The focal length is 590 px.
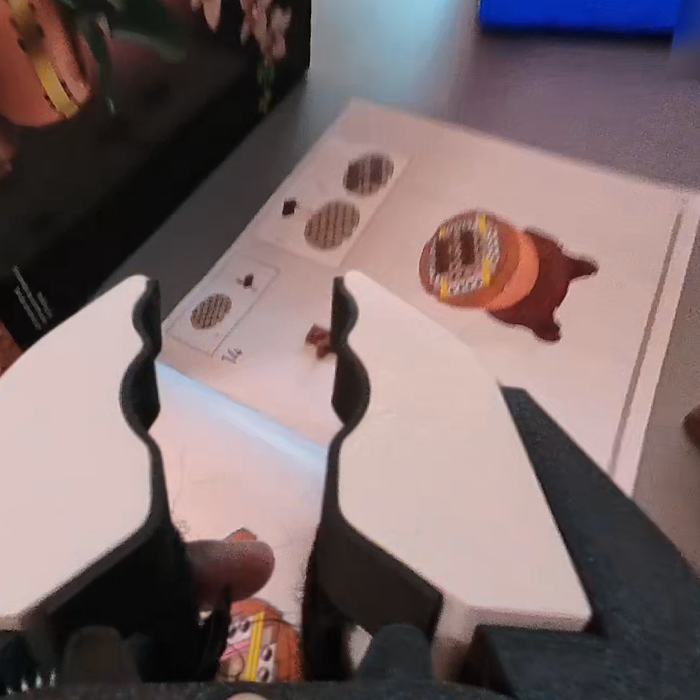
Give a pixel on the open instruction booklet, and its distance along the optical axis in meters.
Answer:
[534, 342], 0.248 meters

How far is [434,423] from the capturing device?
9.0 cm

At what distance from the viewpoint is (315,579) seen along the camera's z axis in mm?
185

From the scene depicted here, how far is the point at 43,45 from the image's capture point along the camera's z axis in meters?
0.164

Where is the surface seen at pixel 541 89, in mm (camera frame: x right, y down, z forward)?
(102, -147, 346)

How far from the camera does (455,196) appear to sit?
0.292 meters

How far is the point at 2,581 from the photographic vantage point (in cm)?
6.2

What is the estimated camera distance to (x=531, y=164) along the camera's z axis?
30.9 cm

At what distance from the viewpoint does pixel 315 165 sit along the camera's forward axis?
11.77 inches

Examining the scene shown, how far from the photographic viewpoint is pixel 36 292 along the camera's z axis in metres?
0.207
